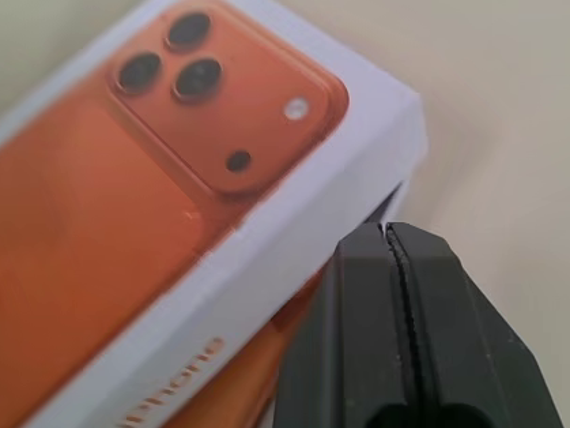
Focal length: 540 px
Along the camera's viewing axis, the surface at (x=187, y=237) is 130 millimeters out.
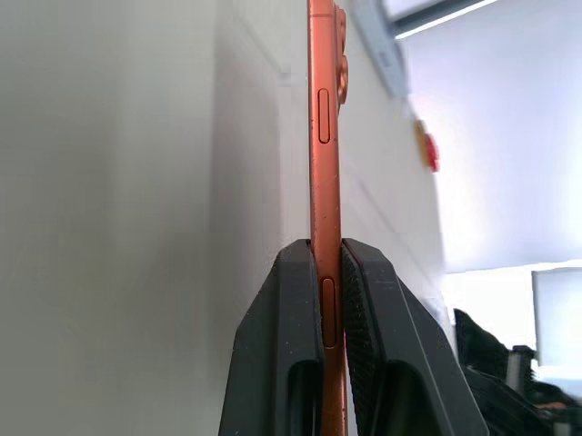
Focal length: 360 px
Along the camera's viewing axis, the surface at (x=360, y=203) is 344 millimeters out.
